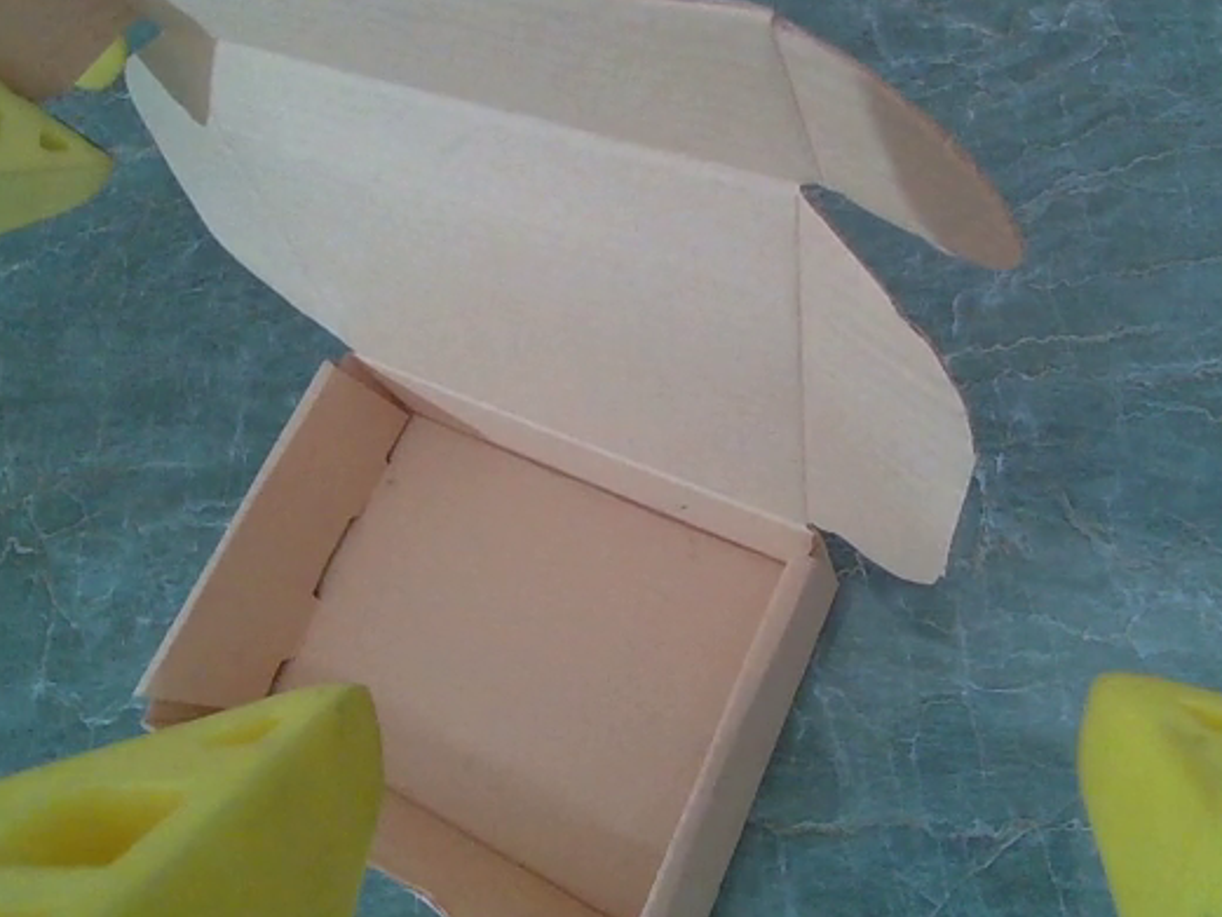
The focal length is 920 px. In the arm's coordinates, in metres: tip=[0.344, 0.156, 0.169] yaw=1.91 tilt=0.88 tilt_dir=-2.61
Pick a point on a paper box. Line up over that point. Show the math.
Paper box: at (528, 521)
Where the gripper would land: (868, 748)
Error right in the image: about -0.095 m
Error up in the image: about 0.063 m
Image right, in the arm's axes = (cos(yaw), sin(yaw)) = (cos(1.91), sin(1.91)) = (-0.333, 0.943)
Image up, in the arm's axes = (-sin(yaw), cos(yaw)) = (-0.943, -0.333)
Move = error right * image right + error up * image up = -0.095 * (-0.333, 0.943) + 0.063 * (-0.943, -0.333) = (-0.028, -0.111) m
Goal = tip + move = (0.344, 0.156) + (-0.028, -0.111) = (0.316, 0.045) m
Length of the move = sqrt((-0.028)^2 + (-0.111)^2) = 0.114 m
Lined up before the move (within 0.02 m)? 0.114 >= 0.02, so no
